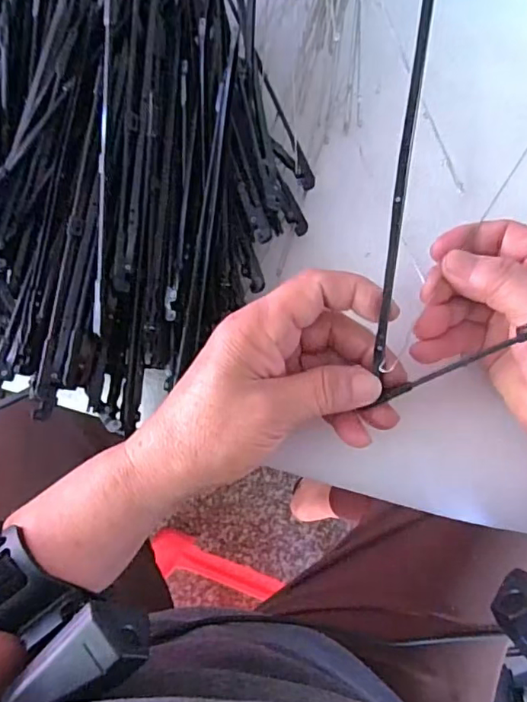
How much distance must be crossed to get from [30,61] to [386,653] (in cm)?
44.9

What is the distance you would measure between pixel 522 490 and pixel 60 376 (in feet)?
0.82

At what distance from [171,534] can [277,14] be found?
813 mm

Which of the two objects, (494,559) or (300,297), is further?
(494,559)

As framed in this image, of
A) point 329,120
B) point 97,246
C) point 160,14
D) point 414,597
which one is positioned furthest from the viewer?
point 414,597

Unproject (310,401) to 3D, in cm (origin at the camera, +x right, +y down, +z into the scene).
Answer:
(2.2, 2.4, 24.2)

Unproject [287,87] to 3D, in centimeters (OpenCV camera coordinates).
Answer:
(1.6, -15.6, 35.5)

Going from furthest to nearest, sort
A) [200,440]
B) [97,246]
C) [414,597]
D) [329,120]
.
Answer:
[414,597] > [329,120] > [97,246] > [200,440]

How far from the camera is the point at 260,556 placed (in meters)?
0.94

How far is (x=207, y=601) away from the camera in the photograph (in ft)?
3.04

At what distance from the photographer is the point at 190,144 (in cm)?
30.2

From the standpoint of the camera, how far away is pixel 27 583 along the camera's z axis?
0.772ft

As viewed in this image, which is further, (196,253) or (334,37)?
(334,37)

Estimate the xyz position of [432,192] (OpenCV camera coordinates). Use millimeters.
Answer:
(103, -93, 336)

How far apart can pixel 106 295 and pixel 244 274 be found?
0.07m

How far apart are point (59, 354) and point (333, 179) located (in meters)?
0.19

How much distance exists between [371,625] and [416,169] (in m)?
0.34

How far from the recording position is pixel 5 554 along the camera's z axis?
0.24 m

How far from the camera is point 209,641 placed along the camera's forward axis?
327 millimetres

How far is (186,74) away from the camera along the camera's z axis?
12.13 inches

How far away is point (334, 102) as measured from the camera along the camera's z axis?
352 mm

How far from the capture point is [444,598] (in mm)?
389

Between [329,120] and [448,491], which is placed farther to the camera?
[329,120]
